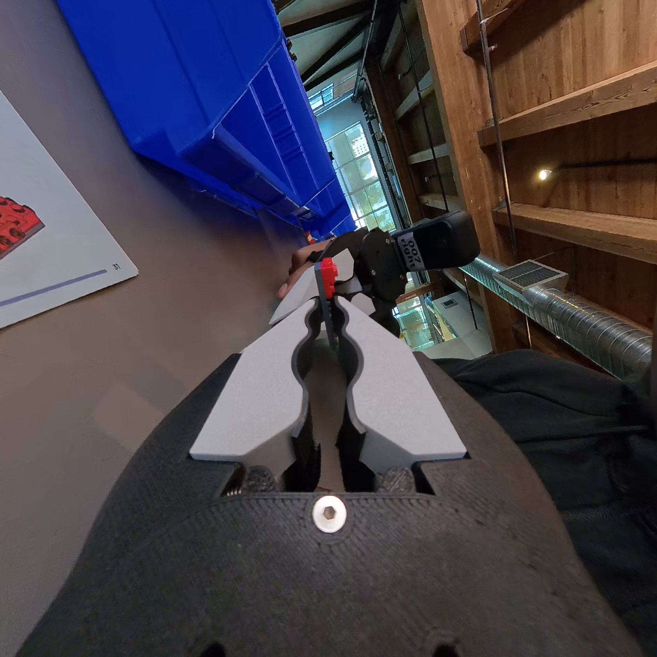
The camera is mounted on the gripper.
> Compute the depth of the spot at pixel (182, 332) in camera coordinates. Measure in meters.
roughly 0.146 meters
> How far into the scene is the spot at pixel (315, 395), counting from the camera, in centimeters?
roughly 29.1 centimeters
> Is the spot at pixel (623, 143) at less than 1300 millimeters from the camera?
no
